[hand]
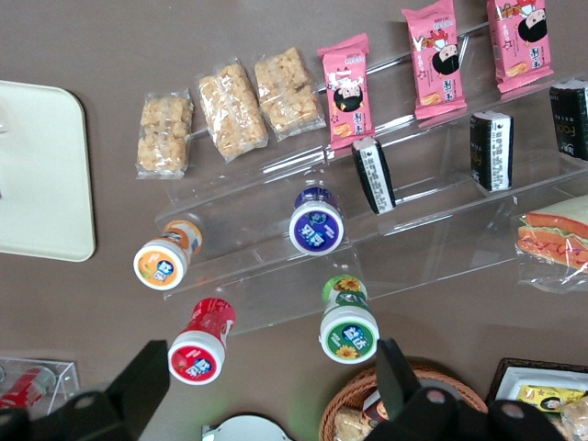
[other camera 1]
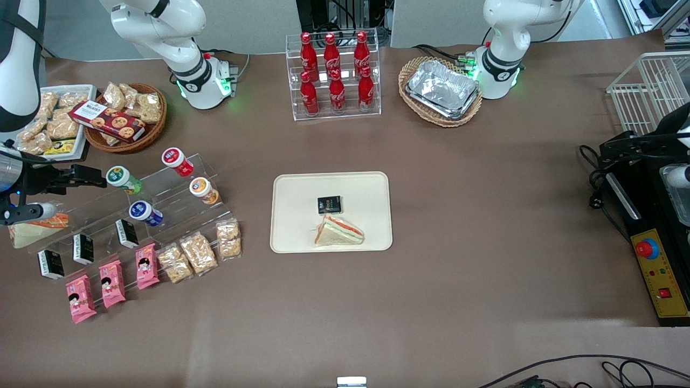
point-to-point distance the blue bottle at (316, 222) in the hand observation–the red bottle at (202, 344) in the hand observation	6.4 inches
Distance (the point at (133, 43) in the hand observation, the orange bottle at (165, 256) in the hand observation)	11.7 inches
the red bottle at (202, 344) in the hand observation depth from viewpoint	13.4 inches
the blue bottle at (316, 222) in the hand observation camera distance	13.9 inches
